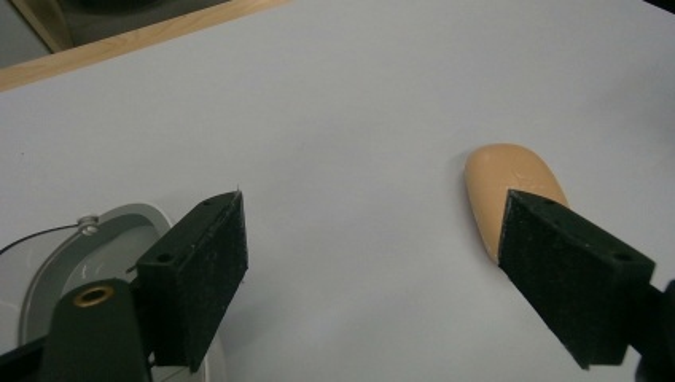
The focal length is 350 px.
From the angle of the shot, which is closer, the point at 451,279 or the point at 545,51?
the point at 451,279

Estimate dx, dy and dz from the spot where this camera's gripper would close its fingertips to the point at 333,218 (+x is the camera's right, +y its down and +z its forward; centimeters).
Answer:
(-1.2, 1.1, 11.3)

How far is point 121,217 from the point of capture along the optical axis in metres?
0.175

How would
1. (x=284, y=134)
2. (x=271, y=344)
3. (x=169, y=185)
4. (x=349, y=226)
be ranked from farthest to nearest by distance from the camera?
(x=284, y=134), (x=169, y=185), (x=349, y=226), (x=271, y=344)

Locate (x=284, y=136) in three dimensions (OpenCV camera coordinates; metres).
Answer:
(-0.041, -0.043, 0.268)

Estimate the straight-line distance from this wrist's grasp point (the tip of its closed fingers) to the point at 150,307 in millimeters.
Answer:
68

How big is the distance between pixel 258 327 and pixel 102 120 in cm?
22.0

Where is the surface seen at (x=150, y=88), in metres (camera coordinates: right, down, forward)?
(-0.165, -0.091, 0.302)

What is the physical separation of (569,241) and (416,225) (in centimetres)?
15.2

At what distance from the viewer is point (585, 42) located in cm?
33.1

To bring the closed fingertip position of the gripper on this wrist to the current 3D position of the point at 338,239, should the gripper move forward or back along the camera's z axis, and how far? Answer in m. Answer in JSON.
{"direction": "forward", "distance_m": 0.105}

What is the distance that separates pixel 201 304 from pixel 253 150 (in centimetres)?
19.9

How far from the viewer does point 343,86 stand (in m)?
0.299

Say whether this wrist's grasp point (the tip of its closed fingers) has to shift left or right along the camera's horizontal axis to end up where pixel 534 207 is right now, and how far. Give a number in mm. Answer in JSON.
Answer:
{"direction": "right", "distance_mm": 38}

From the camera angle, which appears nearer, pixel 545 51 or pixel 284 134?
pixel 284 134

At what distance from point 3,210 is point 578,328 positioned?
32.1 centimetres

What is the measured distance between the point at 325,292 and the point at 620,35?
0.378m

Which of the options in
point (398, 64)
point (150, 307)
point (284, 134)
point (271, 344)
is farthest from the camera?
point (398, 64)

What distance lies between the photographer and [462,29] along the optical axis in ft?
1.130

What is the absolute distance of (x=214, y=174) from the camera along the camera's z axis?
0.815ft

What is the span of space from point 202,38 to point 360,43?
157mm

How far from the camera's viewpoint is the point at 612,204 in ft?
0.754

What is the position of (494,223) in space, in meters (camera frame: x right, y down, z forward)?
(0.091, 0.019, 0.199)

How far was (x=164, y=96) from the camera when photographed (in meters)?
0.295

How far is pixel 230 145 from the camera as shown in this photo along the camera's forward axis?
0.862 ft

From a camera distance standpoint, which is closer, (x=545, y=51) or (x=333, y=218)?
(x=333, y=218)

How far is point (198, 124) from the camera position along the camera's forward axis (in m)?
0.276
